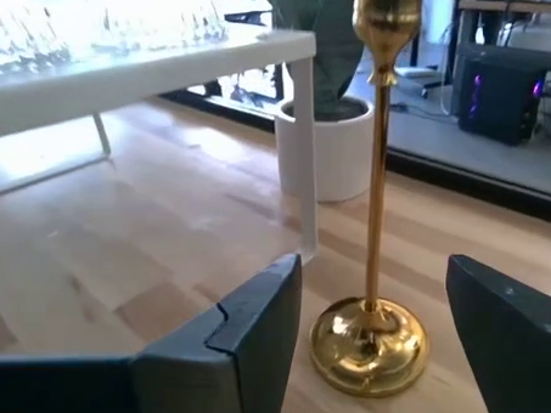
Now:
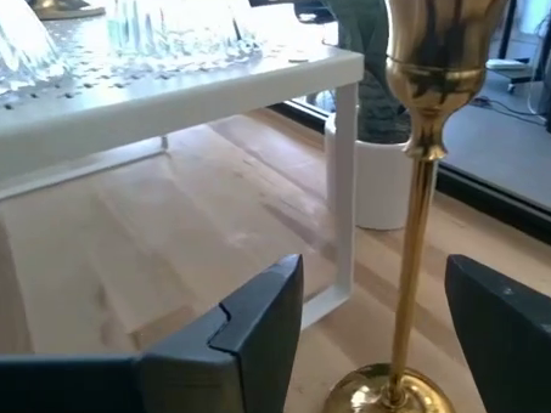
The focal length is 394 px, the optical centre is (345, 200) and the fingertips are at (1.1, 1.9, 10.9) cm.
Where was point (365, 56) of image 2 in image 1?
[315, 35]
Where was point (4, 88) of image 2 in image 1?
[9, 58]
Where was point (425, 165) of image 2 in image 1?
[382, 90]
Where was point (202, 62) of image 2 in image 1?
[179, 41]
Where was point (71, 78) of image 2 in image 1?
[66, 53]
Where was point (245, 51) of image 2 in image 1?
[210, 33]
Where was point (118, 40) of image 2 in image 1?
[96, 27]
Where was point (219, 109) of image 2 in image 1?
[200, 75]
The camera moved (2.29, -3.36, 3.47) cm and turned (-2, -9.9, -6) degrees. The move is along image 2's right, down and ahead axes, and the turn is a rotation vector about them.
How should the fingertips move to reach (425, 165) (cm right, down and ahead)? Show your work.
Same point in image 1: (382, 90)
Lens distortion: small
Corrected for the turn = (382, 90) rotated by (2, 9.9, 6) degrees = (466, 79)
Disparity in y = 79 - 165 = -86 px
Pixels from centre = 79 - 200 = -121 px
Depth = (focal length * move down - pixels from centre * move ahead) / disparity = (394 * (-3.36) - (-121) * 3.47) / (-86) = (-1323.84 - (-419.87)) / (-86) = -903.97 / (-86) = 10.5 cm
Right of the camera = (x - centre x) * depth / focal length = (425 - 345) * 10.5 / 394 = 2.1 cm
Down from the camera = (y - centre y) * depth / focal length = (165 - 200) * 10.5 / 394 = -0.9 cm
From the fingertips = (right, down, depth) - fingertips = (2.1, -0.9, 10.5) - (1.1, 1.9, 10.9) = (1.0, -2.8, -0.4) cm
If I closed now, would that point be between the fingertips? no
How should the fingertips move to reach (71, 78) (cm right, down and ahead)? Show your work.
Same point in image 1: (66, 53)
Lens distortion: small
Corrected for the turn = (66, 53) rotated by (2, 9.9, 6) degrees = (170, 29)
Disparity in x = 170 - 71 = 99 px
Pixels from centre = 170 - 345 = -175 px
Depth = (focal length * move right - pixels from centre * move ahead) / disparity = (394 * 2.29 - (-175) * 3.47) / 99 = (902.26 - (-607.25)) / 99 = 1509.51 / 99 = 15.2 cm
Right of the camera ~ -10.7 cm
Down from the camera ~ -4.8 cm
From the fingertips = (right, down, depth) - fingertips = (-10.7, -4.8, 15.2) - (1.1, 1.9, 10.9) = (-11.8, -6.7, 4.3) cm
If I closed now, would that point be between the fingertips? no
